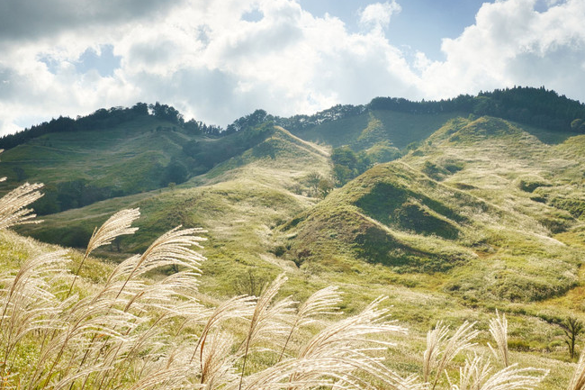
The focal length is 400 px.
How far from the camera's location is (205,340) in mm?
3069

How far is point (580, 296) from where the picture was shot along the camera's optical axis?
47.3 metres

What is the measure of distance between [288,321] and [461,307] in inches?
1912

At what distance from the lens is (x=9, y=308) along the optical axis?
3787 mm

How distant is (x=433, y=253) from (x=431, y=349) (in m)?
66.2

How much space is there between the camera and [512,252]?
6382 centimetres

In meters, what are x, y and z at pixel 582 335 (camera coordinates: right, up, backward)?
(25.29, -12.24, -33.73)

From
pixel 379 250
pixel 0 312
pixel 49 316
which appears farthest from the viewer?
pixel 379 250

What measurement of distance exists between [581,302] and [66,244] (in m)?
75.2

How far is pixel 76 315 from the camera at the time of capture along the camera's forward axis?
2.84m

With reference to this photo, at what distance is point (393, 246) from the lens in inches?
2669

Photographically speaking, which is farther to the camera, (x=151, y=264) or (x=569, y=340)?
(x=569, y=340)

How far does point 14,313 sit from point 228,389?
2016 mm

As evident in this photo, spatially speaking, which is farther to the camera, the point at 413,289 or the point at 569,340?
the point at 413,289

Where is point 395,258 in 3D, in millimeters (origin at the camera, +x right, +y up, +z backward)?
(16982, -10354, -64819)

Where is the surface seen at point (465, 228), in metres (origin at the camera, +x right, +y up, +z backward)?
(33.36, -6.48, -75.39)

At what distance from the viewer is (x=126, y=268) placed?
11.3 feet

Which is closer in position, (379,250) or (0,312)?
(0,312)

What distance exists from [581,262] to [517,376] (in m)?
71.1

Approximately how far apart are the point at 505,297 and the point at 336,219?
3447cm

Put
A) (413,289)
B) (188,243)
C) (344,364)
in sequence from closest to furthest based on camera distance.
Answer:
(344,364), (188,243), (413,289)

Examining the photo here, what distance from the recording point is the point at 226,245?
67767mm

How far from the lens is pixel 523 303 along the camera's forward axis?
46.4 meters
